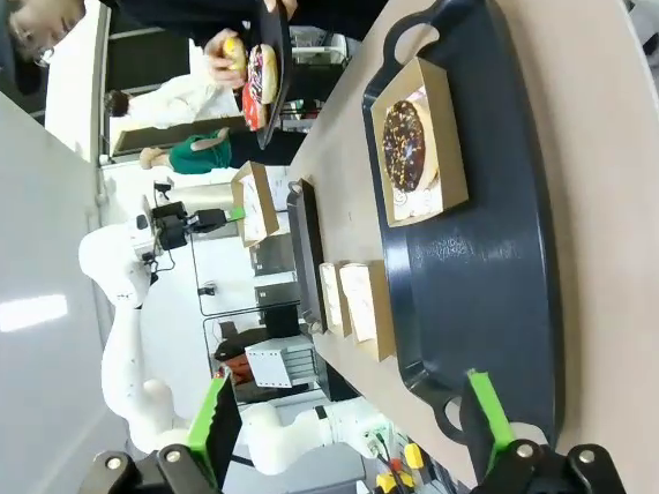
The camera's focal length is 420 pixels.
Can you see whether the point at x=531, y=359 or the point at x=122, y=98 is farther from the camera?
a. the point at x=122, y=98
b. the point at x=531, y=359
a. the point at x=122, y=98

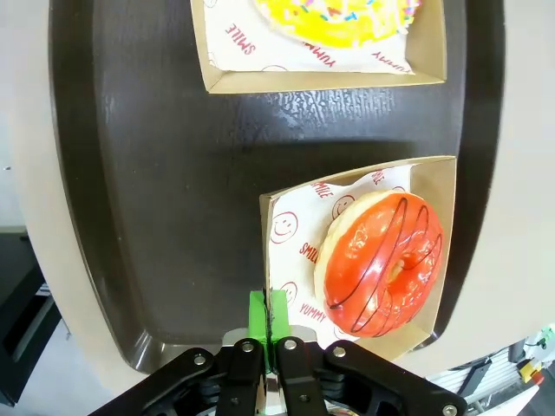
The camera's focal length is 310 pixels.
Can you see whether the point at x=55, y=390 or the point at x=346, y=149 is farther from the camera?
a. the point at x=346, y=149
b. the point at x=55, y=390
b. the point at x=55, y=390

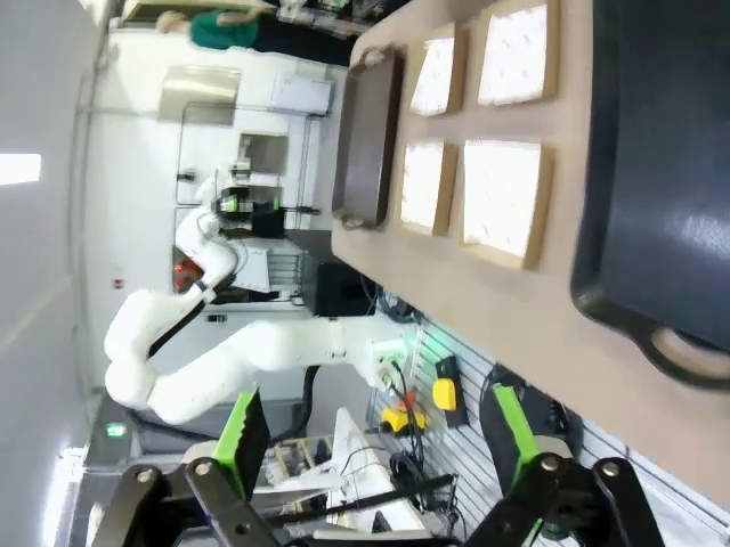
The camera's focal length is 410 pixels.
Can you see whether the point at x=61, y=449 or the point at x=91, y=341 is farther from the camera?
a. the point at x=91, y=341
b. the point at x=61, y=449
a. the point at x=91, y=341

